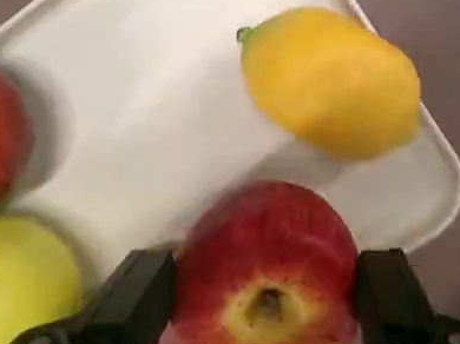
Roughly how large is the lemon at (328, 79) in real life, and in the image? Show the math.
Physical size ≈ 8.9 cm
Endpoints: (251, 28), (413, 136)
Size in pixels = √((413 − 251)² + (136 − 28)²) = 195 px
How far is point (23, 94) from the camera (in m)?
0.247
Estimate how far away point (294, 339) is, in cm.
13.3
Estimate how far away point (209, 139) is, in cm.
25.0
